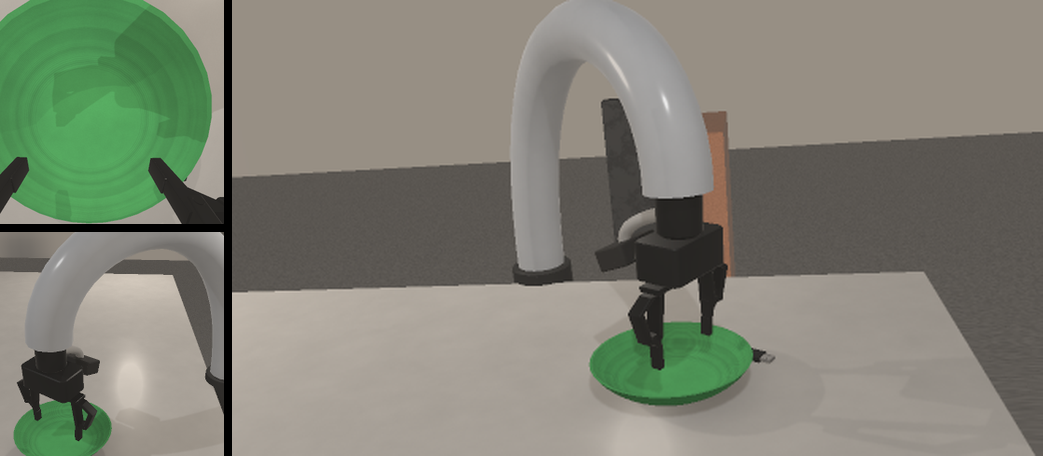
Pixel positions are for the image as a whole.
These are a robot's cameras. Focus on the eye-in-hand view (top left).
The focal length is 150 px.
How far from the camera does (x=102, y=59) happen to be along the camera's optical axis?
11.5 centimetres

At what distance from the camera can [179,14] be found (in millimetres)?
123

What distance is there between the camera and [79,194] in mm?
132

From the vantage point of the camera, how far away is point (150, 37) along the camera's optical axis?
0.332 ft

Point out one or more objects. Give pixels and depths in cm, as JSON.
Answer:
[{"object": "bowl", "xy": [88, 102], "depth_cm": 12.5}]

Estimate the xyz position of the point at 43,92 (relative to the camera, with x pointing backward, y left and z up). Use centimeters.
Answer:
(-11.7, 5.9, 1.6)

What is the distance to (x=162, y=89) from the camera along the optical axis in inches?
4.76

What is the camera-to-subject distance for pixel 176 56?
0.10 m

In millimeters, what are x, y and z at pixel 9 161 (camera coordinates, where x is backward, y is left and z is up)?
(-111, 89, -43)

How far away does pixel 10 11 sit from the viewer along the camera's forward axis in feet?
0.34

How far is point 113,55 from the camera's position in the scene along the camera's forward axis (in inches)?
4.47
